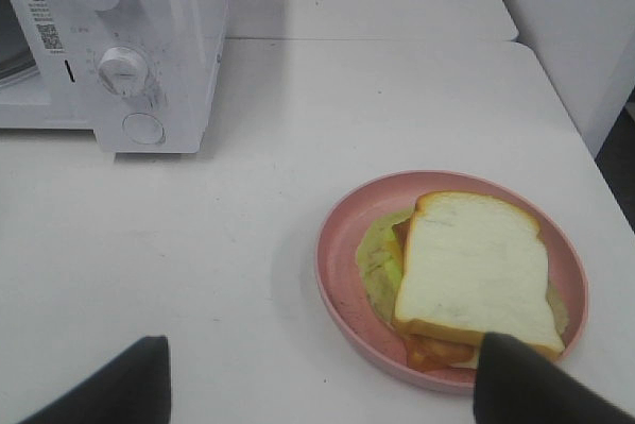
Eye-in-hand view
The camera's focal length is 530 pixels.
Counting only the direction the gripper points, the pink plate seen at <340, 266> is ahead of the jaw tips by 11.6 inches.
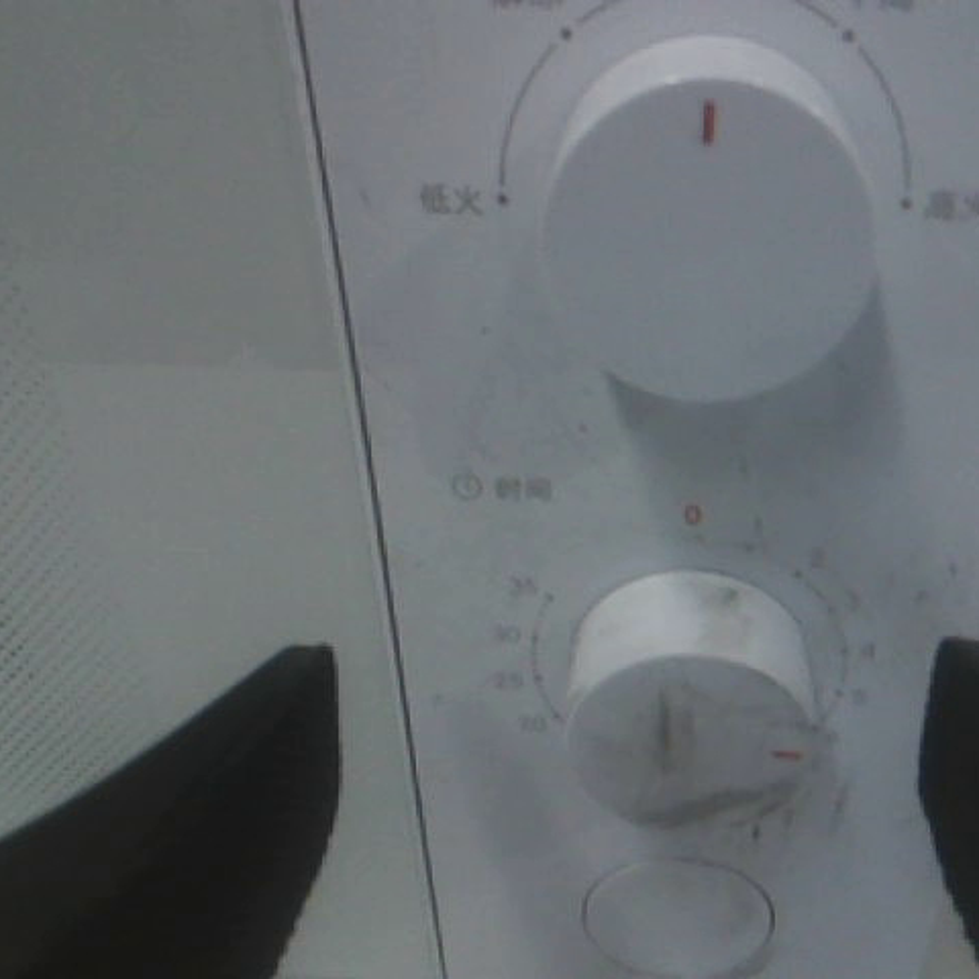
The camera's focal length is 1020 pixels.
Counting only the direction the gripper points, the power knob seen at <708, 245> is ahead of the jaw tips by 0.3 inches.
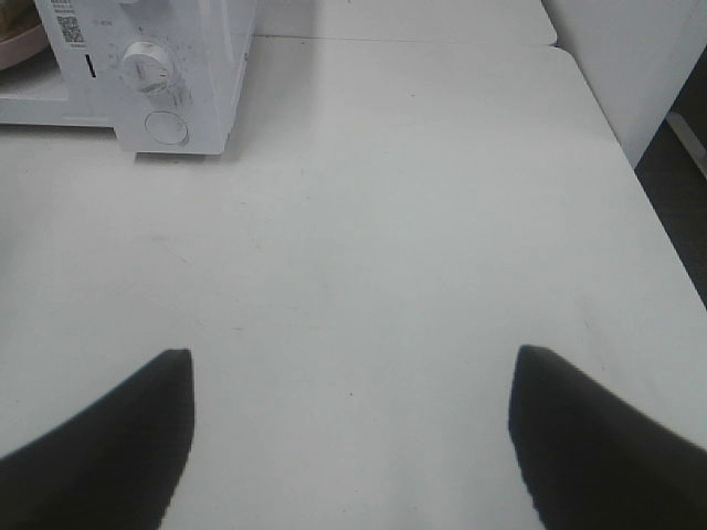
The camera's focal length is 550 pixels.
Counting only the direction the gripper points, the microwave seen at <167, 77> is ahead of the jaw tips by 13.8 inches.
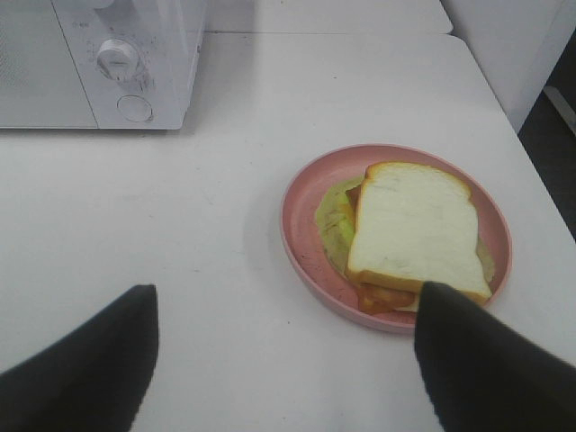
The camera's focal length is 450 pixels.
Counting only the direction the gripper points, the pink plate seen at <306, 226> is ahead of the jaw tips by 11.6 inches.
